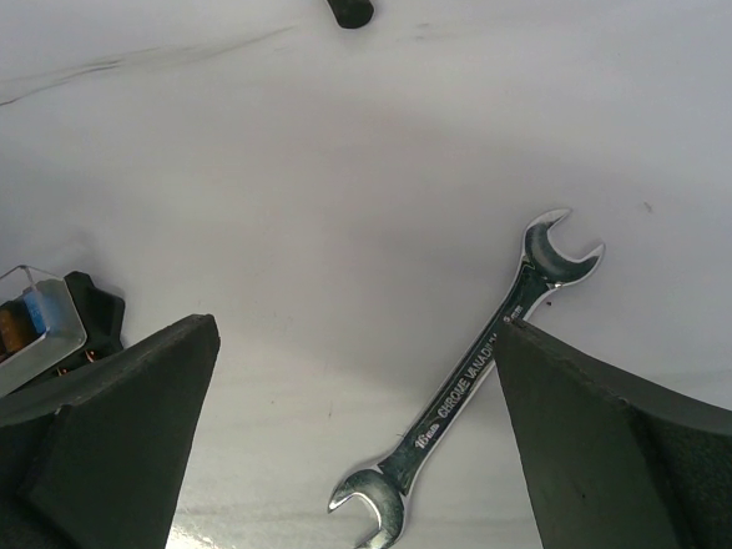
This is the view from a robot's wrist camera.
In this picture, how far from the camera is the fuse box at 40,326?
Approximately 0.208 metres
Of the spot at pixel 649,9 and the spot at pixel 601,540, which one is farther from the camera?
The spot at pixel 649,9
Quick one: depth of the spot at pixel 587,427?
Approximately 0.091 metres
So how far away from us is the spot at pixel 577,512 in this picture?
Approximately 0.096 metres
